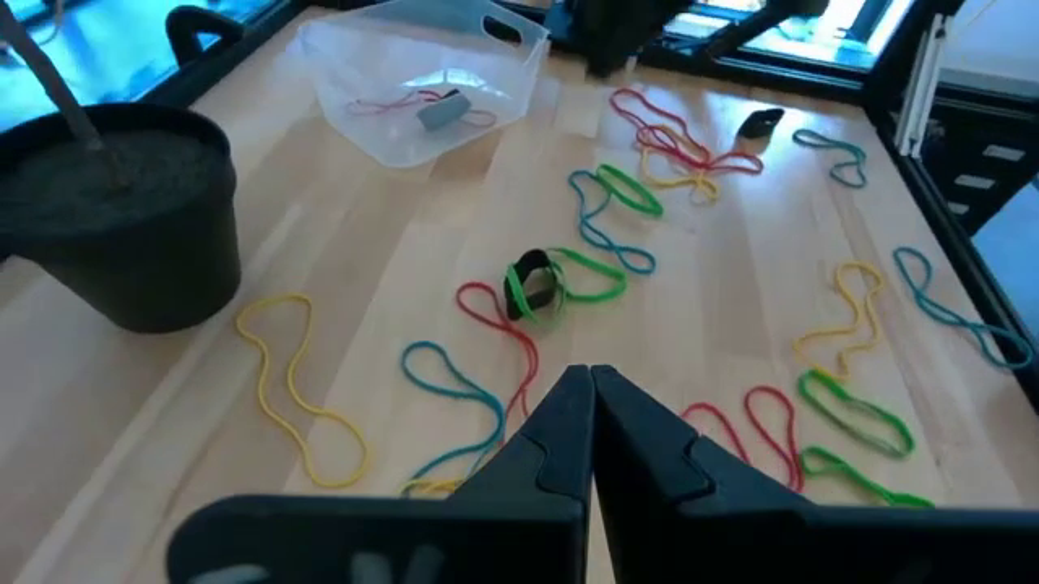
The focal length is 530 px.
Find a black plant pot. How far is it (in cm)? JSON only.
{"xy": [135, 244], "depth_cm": 25.6}
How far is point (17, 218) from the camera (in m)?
0.259
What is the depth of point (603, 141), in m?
0.525
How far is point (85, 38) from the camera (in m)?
2.251
